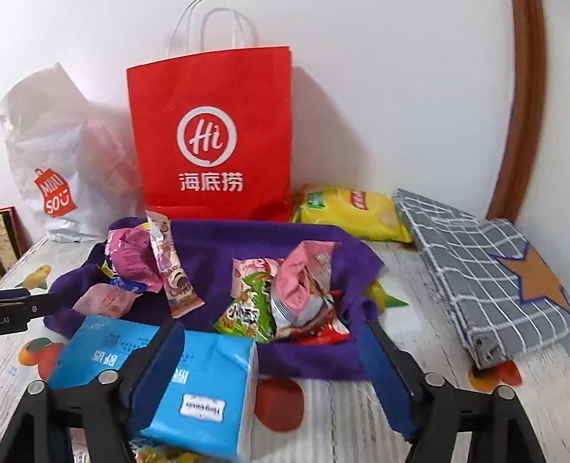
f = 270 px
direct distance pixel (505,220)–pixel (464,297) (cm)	31
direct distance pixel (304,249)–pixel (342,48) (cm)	35
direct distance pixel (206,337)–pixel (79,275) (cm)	21
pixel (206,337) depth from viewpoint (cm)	18
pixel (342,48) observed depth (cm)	36
